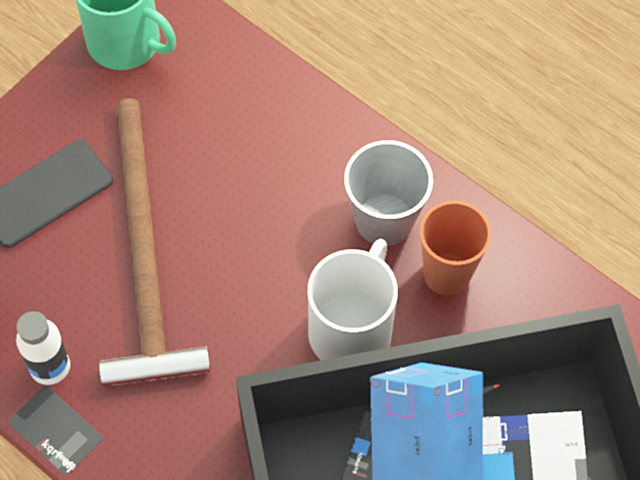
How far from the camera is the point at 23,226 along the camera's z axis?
1.61 meters

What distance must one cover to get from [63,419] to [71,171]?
28.4cm

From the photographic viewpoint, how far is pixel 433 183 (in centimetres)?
164.8

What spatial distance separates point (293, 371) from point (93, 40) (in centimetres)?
48.4

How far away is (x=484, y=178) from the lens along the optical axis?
8.360ft

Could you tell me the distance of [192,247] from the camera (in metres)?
1.61

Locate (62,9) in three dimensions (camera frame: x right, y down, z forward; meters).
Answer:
(-0.464, -0.415, 2.693)

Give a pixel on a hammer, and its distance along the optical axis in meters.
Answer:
(145, 273), 1.570 meters

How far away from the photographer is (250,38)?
1.73 metres

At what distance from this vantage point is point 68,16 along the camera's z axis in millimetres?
2687

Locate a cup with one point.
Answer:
(453,242)

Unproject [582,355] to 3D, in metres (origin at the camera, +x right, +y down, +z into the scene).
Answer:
(0.269, 0.118, 1.534)

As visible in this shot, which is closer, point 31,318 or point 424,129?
point 31,318

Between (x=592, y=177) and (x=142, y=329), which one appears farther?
(x=592, y=177)

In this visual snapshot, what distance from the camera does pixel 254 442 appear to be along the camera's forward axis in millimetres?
1392

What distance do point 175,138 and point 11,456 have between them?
859mm

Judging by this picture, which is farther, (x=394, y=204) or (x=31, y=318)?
(x=394, y=204)

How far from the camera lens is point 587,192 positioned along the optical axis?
2.54 metres

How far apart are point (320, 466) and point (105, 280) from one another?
30.8 cm
